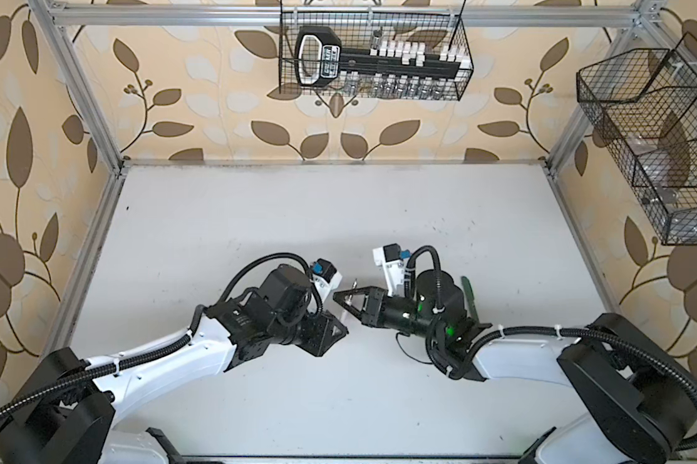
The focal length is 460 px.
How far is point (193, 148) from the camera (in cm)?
124.0
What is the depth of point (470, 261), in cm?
103.7
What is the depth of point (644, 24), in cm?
90.7
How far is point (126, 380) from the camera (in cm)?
46.6
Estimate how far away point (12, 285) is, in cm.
86.2
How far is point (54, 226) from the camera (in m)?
1.01
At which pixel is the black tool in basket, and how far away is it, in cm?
(320, 60), 85.4 cm
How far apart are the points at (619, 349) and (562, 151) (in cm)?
80.5
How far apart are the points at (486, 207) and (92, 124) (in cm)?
99.5
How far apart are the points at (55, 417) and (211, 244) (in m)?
0.61
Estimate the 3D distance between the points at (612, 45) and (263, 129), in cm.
80.2
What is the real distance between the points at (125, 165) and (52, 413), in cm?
89.4
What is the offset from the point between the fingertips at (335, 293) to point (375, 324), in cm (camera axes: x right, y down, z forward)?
6.0, 3.6, -8.5
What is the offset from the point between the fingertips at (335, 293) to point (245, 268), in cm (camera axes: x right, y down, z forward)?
-15.6, -5.4, -6.2
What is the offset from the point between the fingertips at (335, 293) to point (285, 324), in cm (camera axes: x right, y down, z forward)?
-8.4, 1.5, -16.6
